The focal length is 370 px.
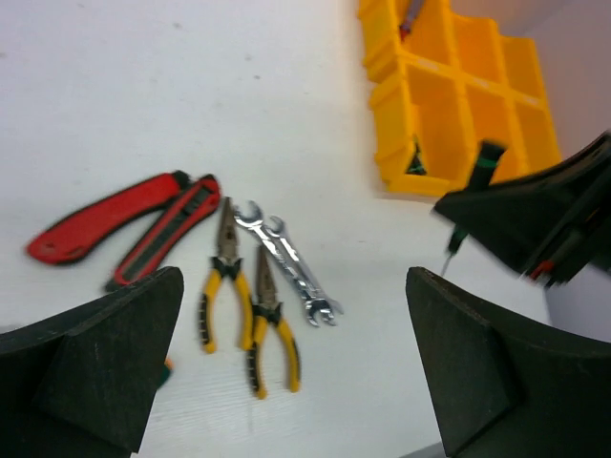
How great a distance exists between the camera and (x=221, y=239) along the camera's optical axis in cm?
39.8

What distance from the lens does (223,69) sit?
45.7cm

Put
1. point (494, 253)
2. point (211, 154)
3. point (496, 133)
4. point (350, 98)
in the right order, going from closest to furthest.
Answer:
point (494, 253) → point (211, 154) → point (350, 98) → point (496, 133)

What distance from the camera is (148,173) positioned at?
0.385 m

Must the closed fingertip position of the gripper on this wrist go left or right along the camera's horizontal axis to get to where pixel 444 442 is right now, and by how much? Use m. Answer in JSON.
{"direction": "right", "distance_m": 0.047}

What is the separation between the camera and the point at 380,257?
0.510 meters

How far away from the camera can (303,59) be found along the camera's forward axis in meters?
0.523

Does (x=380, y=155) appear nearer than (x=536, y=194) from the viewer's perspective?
No

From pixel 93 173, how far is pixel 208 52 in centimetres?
20.8

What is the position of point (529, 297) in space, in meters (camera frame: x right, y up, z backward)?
(0.394, -0.111, -0.657)

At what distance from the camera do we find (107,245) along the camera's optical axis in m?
0.351

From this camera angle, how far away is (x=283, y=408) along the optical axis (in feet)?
1.308

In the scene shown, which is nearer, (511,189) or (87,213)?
(511,189)

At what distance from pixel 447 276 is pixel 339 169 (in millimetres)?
234

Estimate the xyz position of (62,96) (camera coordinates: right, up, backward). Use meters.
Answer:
(-0.240, 0.135, -0.361)

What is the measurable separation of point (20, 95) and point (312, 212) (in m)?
0.319

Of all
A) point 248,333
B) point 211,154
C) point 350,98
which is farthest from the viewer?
point 350,98

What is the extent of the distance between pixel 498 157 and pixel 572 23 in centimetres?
61.6

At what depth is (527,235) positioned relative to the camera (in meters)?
0.254

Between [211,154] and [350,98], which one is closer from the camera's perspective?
[211,154]

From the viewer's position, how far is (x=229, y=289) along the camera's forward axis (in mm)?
399

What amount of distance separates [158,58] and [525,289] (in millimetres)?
673

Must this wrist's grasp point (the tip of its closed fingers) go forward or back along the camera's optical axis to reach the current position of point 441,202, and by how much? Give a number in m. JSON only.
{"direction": "forward", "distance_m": 0.144}

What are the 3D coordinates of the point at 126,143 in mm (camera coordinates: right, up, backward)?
(-186, 94, -381)

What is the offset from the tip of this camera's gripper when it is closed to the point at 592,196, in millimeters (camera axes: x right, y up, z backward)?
(173, 39, -67)

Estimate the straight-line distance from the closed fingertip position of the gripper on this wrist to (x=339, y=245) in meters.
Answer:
0.335

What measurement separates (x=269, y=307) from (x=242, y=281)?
0.138 ft
